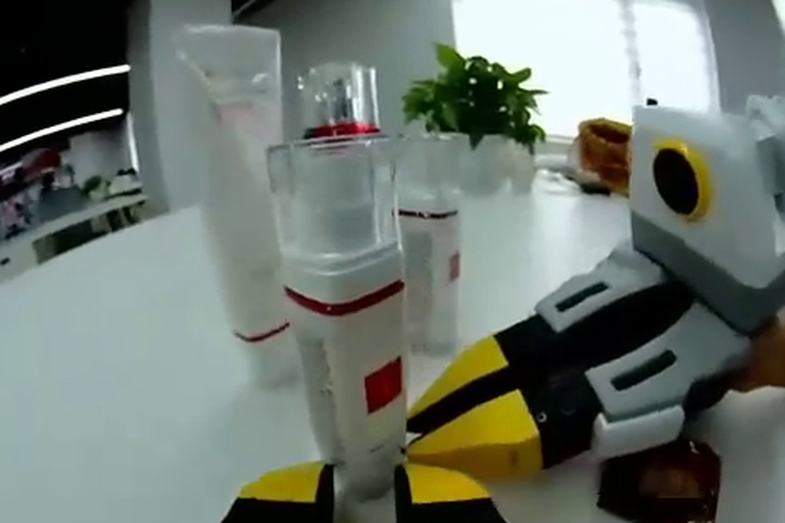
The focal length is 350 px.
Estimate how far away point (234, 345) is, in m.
0.228
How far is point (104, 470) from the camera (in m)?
0.126
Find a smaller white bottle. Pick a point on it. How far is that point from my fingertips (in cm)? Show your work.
Where the fingertips would meet: at (348, 438), depth: about 12.4 cm
Smaller white bottle: at (332, 185), depth: about 7.6 cm
Ahead = object depth - fingertip depth = 7.6 - 12.4 = -4.8 cm
Right of the fingertips: about -0.3 cm
Down from the fingertips: about -7.7 cm
Straight-line distance = sqrt(ahead^2 + right^2 + down^2) = sqrt((-4.8)^2 + (-0.3)^2 + (-7.7)^2) = 9.1 cm
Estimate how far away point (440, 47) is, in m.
0.738
